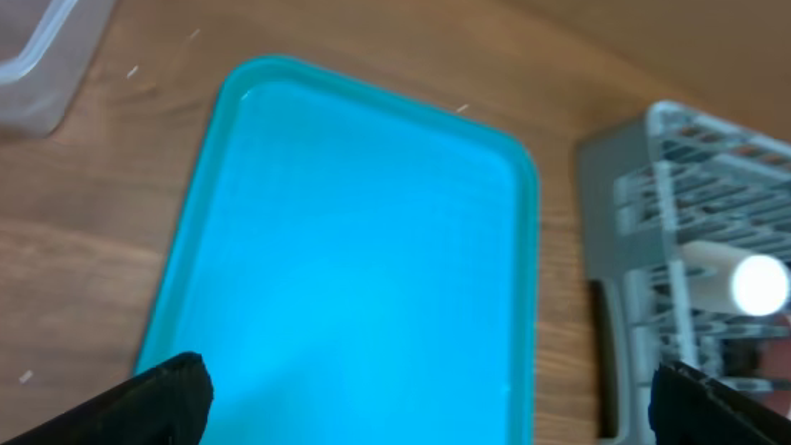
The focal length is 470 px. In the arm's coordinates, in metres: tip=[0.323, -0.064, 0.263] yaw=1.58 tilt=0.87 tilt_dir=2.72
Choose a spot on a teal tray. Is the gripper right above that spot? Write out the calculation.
Teal tray: at (346, 298)
Going straight down, the gripper lands at: (258, 366)
Error right in the image: about 0.061 m
Error up in the image: about 0.052 m
Image right, in the arm's axes = (cos(yaw), sin(yaw)) = (cos(1.58), sin(1.58)) = (-0.009, 1.000)
Image up, in the arm's axes = (-sin(yaw), cos(yaw)) = (-1.000, -0.009)
Move = error right * image right + error up * image up = 0.061 * (-0.009, 1.000) + 0.052 * (-1.000, -0.009) = (-0.053, 0.061) m
Target = tip + move = (0.323, -0.064) + (-0.053, 0.061) = (0.270, -0.003) m
Distance to move = sqrt((-0.053)^2 + 0.061^2) = 0.081 m
Lined up (within 0.02 m)? 0.081 >= 0.02, so no
